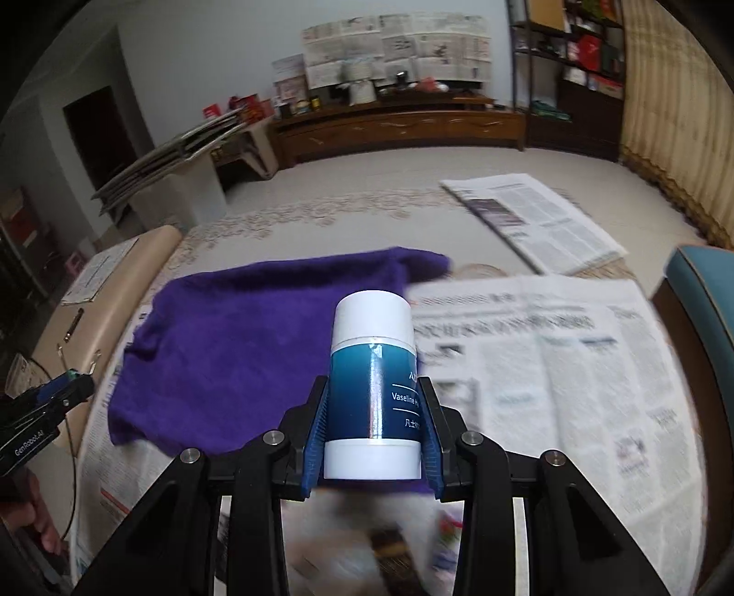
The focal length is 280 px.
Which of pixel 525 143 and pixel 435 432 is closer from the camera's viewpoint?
pixel 435 432

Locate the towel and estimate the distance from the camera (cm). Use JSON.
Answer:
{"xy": [239, 339], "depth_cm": 28.0}

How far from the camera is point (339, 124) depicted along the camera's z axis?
1611 mm

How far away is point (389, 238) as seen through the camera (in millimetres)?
363

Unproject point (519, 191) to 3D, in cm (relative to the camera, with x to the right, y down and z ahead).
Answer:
(25.5, -21.1, 40.9)

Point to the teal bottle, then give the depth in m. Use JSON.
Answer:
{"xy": [374, 394], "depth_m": 0.089}

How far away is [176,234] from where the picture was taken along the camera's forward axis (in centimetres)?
48.2

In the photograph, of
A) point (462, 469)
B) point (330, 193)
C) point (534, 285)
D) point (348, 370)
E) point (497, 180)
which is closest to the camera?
point (462, 469)

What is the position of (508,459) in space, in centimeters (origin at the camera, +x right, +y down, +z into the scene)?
(3.8, 4.1, 6.4)

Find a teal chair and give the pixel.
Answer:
[707,294]

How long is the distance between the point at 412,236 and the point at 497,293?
14.1 centimetres

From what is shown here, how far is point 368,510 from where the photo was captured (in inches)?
6.56

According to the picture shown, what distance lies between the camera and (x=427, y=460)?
0.079m

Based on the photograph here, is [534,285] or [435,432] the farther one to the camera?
[534,285]

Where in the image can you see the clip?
(69, 377)

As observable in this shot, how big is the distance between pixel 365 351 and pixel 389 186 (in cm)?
145.1

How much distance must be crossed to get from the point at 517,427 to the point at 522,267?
0.620 feet

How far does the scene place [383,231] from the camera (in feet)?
1.230

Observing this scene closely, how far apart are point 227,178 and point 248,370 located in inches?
90.37

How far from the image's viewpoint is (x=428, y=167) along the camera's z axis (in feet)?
4.911

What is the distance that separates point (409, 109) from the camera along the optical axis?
5.093 ft
